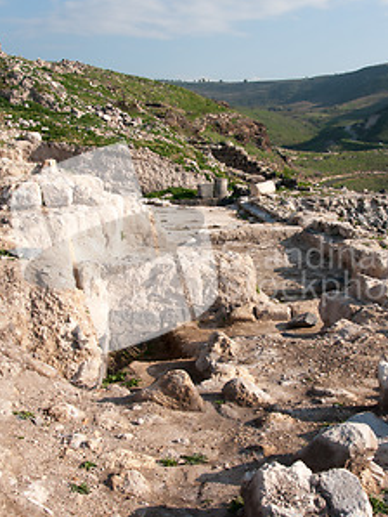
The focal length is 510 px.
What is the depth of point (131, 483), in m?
3.81
